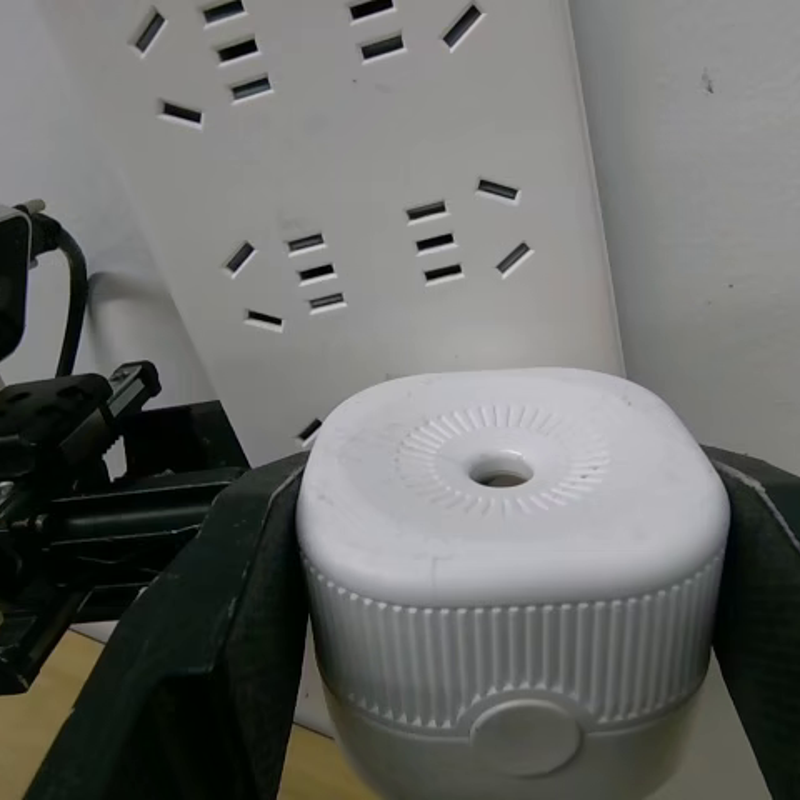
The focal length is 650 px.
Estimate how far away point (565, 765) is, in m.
0.074
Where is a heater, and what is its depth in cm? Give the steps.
Location: (512, 532)
Opposite edges: (309, 584), (719, 584)
Apparent size = 719 − 309 = 410 px
Physical size ≈ 4.7 cm
Depth = focal length × physical size / apparent size = 650 × 4.7 / 410 = 7.5 cm
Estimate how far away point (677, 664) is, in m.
0.073
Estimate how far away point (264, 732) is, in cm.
6.8
